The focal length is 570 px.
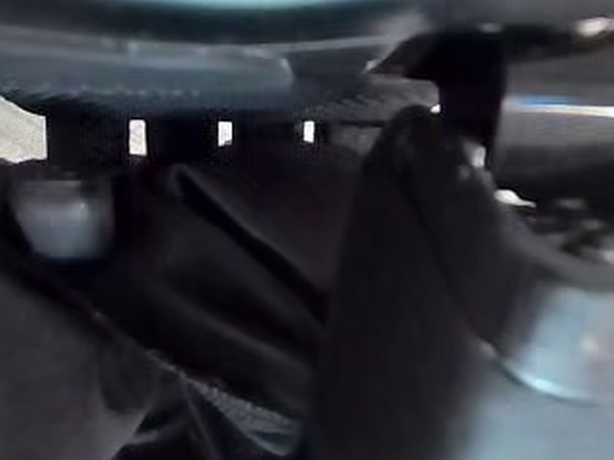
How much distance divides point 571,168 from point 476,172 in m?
0.011

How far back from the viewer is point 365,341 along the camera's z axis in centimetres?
6.5

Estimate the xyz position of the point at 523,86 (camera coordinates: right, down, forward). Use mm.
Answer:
(19, -13, 54)

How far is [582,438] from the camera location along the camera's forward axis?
0.164 feet

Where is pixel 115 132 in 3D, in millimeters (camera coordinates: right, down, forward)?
(-35, -18, 98)

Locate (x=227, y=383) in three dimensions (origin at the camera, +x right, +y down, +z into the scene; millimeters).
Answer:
(-13, 24, 89)

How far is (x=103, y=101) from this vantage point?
7.4 centimetres

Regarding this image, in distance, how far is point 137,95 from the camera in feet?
0.212

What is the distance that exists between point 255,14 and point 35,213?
0.060 m

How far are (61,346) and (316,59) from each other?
0.064m

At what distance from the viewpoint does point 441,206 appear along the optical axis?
0.175ft

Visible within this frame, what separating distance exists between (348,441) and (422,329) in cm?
2.3

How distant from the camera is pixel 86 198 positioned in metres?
0.093

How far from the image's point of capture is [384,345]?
0.061m

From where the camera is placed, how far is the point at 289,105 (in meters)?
0.072

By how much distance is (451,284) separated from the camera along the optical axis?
0.167 feet

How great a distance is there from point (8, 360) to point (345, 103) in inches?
2.64
